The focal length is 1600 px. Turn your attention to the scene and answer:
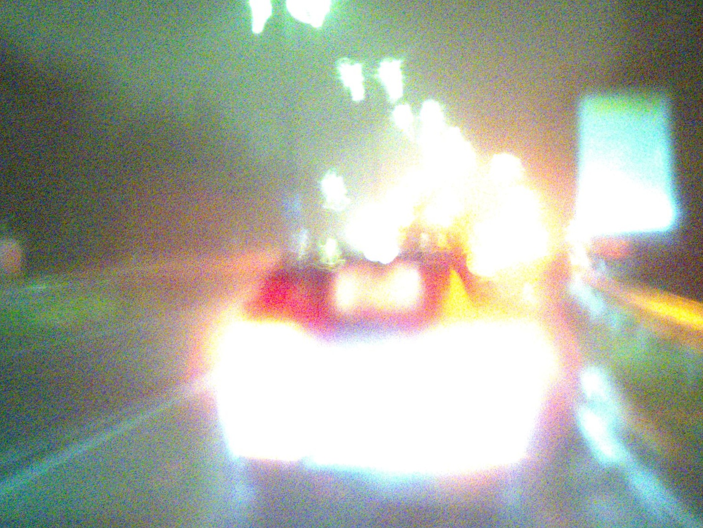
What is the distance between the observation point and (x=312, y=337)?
8.02m

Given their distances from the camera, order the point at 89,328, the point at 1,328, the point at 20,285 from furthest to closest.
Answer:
the point at 20,285 → the point at 89,328 → the point at 1,328

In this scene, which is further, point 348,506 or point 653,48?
point 653,48

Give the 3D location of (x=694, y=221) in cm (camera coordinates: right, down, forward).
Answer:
(847, -105, 3981)

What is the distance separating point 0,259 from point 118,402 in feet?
148

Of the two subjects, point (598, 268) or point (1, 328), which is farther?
point (598, 268)

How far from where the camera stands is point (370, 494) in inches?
315

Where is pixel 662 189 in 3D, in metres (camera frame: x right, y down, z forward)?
(7.70, -1.83, 39.86)

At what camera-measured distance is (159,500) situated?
9585mm

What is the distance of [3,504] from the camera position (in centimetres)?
935

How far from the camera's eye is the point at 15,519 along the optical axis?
897 centimetres

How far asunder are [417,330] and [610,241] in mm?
32638

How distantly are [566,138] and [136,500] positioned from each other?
3168 centimetres

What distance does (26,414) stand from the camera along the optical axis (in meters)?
14.1

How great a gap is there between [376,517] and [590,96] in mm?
33031

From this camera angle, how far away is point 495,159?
4042cm

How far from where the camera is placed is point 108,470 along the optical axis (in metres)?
10.9

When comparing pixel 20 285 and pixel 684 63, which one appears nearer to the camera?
pixel 684 63

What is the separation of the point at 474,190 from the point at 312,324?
107ft

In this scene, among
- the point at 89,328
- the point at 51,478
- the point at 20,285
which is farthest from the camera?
the point at 20,285

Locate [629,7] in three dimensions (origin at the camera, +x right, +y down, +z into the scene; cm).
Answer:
(686, -627, 3964)

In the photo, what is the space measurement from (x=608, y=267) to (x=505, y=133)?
166 inches

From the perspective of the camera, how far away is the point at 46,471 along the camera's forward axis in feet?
34.6
